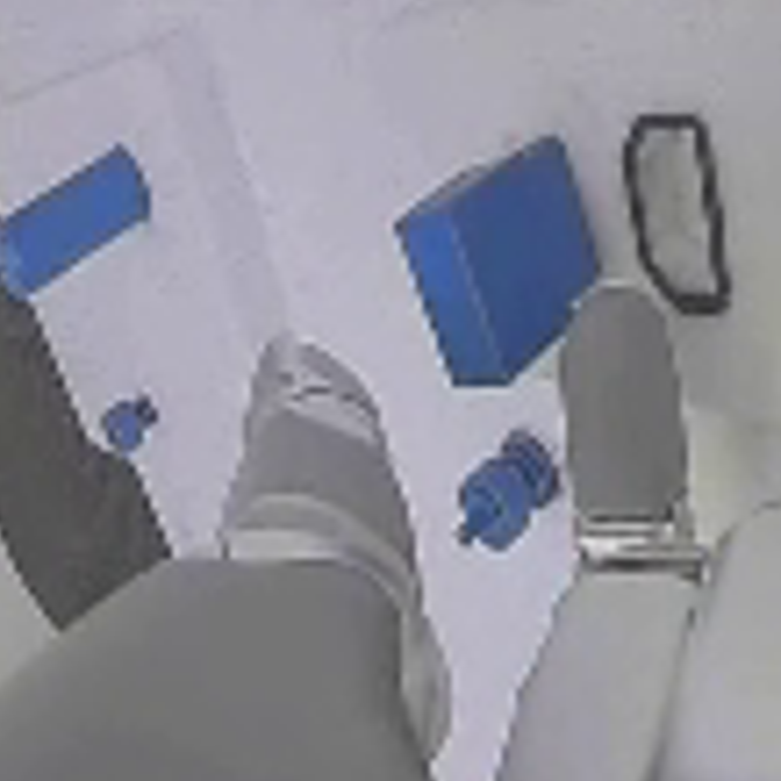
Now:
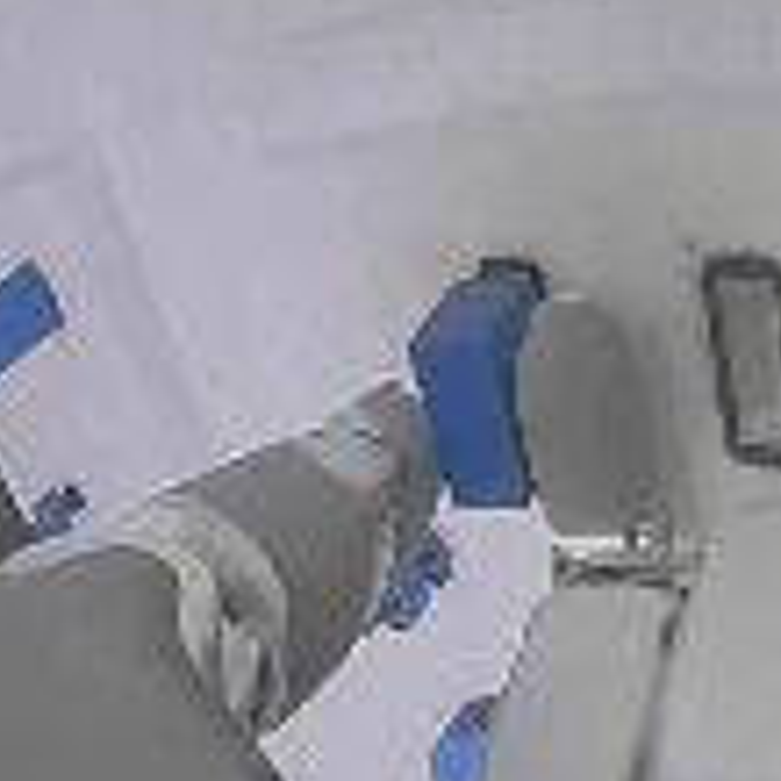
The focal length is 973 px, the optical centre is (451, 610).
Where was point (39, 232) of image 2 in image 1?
[132, 115]
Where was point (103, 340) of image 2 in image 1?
[192, 234]
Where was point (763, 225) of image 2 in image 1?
out of view
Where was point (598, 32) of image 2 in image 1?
out of view
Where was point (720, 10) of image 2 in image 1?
out of view
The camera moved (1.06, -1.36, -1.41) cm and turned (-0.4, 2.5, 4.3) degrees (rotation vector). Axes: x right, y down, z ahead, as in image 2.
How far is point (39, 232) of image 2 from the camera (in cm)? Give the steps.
Same point in image 1: (132, 115)
Lens distortion: too large to triangulate
Depth by eye ≈ 21.1 cm
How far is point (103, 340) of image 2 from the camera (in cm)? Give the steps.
Same point in image 1: (192, 234)
Lens distortion: too large to triangulate
Depth by eye ≈ 21.6 cm
